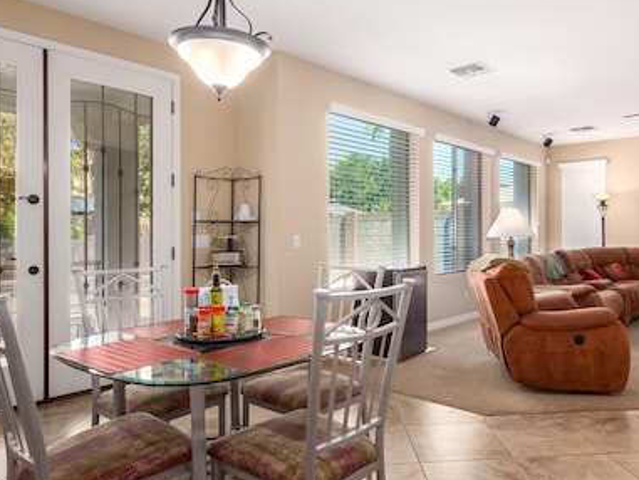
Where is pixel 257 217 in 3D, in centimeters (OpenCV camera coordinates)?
(-51, -20, 434)

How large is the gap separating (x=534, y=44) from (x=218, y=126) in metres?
2.74

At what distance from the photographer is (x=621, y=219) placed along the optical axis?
7.47m

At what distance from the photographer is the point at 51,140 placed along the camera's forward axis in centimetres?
361

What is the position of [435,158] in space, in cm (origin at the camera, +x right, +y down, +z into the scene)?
(144, -100, 598)

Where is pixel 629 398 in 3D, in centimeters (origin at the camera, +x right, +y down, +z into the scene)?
(219, 112, 330)

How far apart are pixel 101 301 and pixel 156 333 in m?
0.62

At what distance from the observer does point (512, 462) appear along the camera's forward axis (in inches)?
98.3

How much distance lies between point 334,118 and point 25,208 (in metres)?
2.63

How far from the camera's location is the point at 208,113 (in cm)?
440

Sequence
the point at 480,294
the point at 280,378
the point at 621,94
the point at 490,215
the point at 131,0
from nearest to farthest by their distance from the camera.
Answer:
the point at 280,378 < the point at 131,0 < the point at 480,294 < the point at 621,94 < the point at 490,215

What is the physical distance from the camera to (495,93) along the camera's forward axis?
17.1 ft

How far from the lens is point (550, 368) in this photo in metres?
3.45

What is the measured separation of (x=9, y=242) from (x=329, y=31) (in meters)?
2.61

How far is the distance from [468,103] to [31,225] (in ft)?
14.6

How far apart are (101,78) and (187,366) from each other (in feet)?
9.22

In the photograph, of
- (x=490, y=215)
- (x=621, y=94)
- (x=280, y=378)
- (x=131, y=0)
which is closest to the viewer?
(x=280, y=378)

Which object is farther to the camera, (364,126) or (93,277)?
(364,126)

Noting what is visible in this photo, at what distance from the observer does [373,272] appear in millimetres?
4305

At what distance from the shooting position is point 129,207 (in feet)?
13.1

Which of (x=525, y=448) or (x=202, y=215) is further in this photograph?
(x=202, y=215)

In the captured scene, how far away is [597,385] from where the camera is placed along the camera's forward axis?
11.0ft
